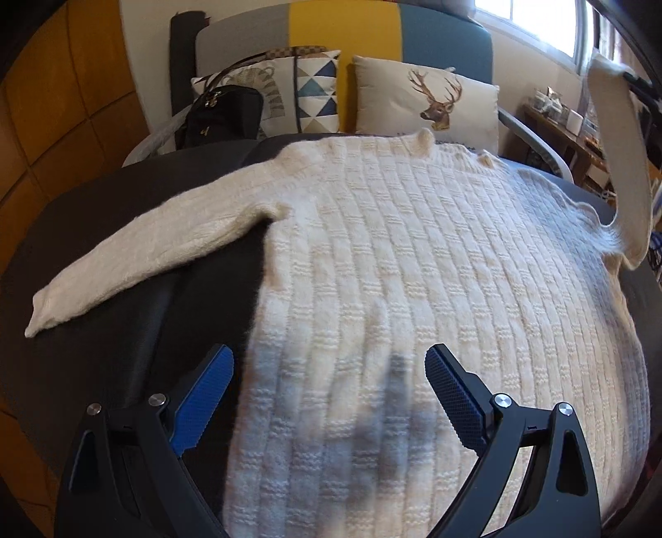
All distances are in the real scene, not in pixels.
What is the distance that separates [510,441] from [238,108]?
0.761 metres

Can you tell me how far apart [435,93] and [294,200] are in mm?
695

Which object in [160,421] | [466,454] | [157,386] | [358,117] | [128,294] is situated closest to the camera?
[160,421]

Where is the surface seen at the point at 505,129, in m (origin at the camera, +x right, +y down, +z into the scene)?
(0.940, -0.762, 0.921)

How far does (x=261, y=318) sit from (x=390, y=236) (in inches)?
4.80

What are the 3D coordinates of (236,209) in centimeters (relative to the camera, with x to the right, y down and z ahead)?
(-8.2, -5.9, 21.5)

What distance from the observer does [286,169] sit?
264 millimetres

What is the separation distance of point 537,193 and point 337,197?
0.996 ft

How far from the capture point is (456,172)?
0.897 feet

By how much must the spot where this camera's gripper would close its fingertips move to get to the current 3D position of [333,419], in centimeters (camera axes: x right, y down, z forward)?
(0.4, 4.3, -1.1)

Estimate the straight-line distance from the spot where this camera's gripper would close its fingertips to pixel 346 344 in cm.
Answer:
2.1

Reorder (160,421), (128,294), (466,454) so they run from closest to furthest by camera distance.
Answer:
(160,421)
(466,454)
(128,294)

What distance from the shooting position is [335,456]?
10.8 centimetres

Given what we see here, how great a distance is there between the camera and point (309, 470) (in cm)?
10.2

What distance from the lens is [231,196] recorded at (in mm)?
241

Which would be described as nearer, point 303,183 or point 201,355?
point 201,355

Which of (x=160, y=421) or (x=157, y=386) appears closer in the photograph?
(x=160, y=421)

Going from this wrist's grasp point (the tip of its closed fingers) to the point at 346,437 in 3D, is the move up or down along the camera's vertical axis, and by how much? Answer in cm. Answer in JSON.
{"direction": "down", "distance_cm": 5.1}

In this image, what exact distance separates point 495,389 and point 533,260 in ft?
0.467

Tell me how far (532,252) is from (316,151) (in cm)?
26.9

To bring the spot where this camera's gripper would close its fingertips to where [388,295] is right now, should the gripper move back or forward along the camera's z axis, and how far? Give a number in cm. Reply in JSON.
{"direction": "forward", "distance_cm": 3.8}

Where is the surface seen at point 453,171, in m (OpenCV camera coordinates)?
(0.160, -0.131, 0.275)

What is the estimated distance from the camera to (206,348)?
15.8 cm

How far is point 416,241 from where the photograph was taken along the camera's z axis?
20.2 centimetres

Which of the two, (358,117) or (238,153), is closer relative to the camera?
(238,153)

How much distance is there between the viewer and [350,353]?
0.143 m

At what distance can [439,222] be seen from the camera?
218mm
